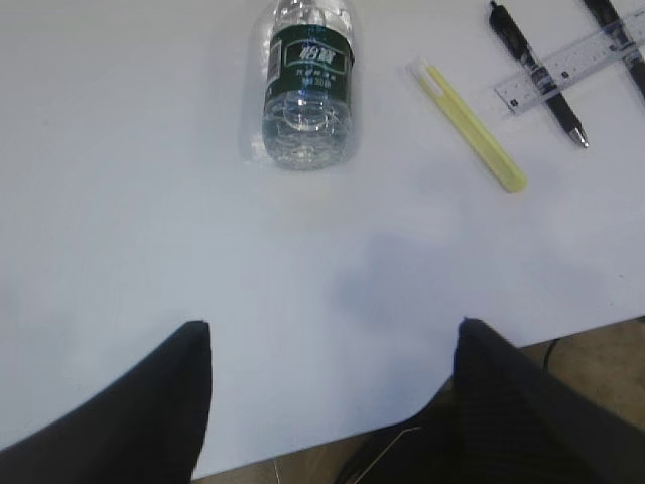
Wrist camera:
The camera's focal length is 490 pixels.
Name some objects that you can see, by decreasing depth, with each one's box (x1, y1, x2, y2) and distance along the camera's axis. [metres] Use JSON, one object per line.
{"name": "black pen", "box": [584, 0, 645, 96], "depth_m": 0.407}
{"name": "black pen", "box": [490, 1, 589, 148], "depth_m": 0.406}
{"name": "clear plastic ruler", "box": [494, 7, 645, 114], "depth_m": 0.394}
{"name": "yellow highlighter", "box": [411, 59, 527, 193], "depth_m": 0.359}
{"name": "clear plastic water bottle", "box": [263, 0, 354, 170], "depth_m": 0.316}

